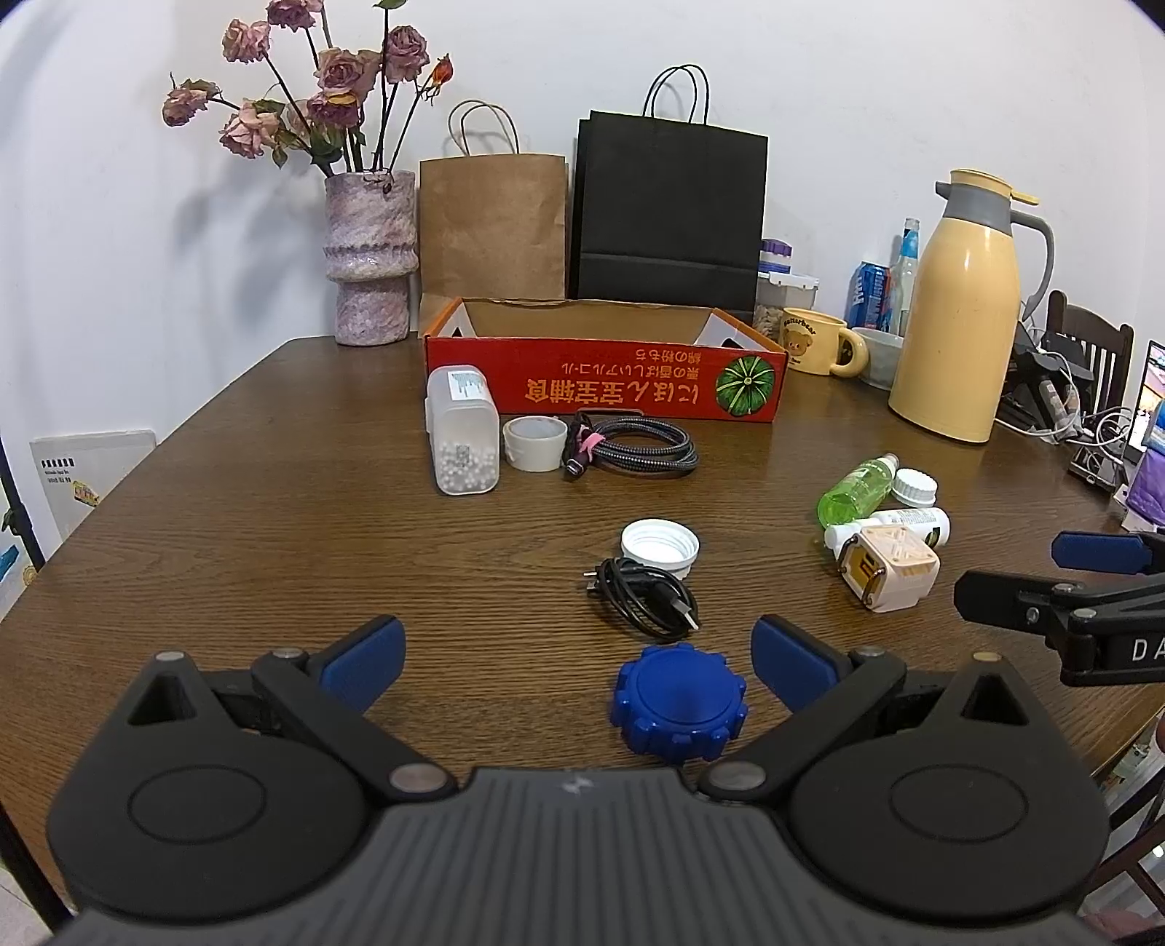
Measure the width of the white lid at (660, 546) from the image. Answer in millimeters. Answer in JSON.
Answer:
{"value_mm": 43}
From where this photo was taken, how far away is the white lid at (660, 546)? Answer in millimeters. Answer in JSON.
Answer:
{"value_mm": 282}
distance from camera to the brown bag at (494, 219)? Answer in millimeters. Answer in JSON.
Answer:
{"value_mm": 672}
Out of the blue ridged lid at (680, 701) and the red cardboard box, which one is the farther away? Answer in JSON.
Answer:
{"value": "red cardboard box"}
Between the black bag at (665, 212) and the tape roll, which is further from where the shot was taken? Answer in JSON.
Answer:
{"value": "black bag"}
